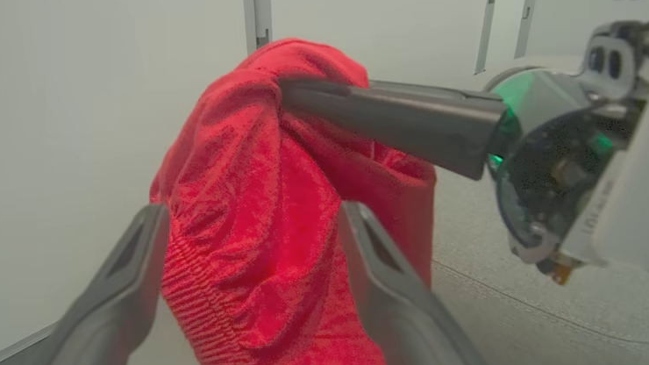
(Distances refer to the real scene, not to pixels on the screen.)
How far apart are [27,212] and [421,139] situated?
675 millimetres

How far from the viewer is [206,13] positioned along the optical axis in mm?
756

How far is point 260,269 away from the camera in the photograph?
14.8cm

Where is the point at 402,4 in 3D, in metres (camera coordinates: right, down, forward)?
(0.203, -0.470, 1.169)

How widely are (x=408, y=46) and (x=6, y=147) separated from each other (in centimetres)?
103.5

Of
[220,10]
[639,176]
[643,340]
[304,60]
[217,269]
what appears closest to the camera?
[639,176]

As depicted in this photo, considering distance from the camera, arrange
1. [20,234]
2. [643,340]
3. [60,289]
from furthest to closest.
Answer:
[60,289], [20,234], [643,340]

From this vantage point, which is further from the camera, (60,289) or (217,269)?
(60,289)

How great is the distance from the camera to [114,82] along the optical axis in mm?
662

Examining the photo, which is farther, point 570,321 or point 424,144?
point 570,321

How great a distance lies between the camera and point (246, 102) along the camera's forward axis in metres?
0.156

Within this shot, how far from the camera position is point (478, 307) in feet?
1.487

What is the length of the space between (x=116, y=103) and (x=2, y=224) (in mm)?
259

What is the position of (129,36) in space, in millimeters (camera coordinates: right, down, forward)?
(-315, -239, 659)

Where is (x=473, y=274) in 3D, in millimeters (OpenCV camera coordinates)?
(156, 97, 476)

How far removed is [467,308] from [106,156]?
586 mm

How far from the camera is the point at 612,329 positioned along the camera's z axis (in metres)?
0.408

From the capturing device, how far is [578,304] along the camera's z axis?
431 mm

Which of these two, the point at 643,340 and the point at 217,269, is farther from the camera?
the point at 643,340

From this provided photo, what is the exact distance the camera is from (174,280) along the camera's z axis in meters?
0.143

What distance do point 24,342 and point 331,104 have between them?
0.778 meters

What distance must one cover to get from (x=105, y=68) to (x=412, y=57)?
0.892m

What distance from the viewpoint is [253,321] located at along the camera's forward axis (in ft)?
0.476
